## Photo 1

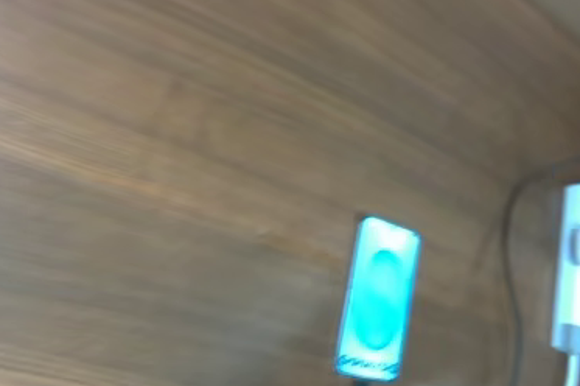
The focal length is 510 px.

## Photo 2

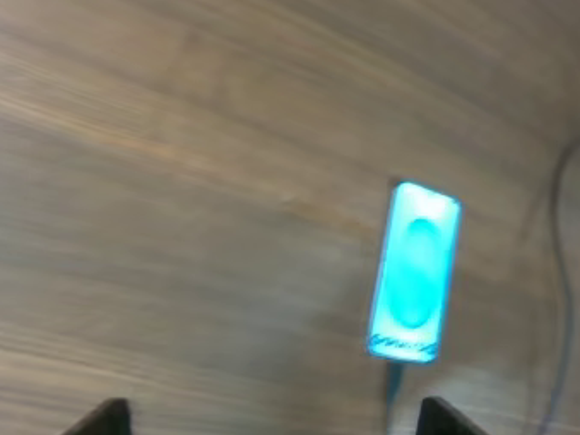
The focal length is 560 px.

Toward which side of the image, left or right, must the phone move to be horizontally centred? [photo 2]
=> Left.
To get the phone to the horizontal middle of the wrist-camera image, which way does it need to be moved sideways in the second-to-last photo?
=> Left.
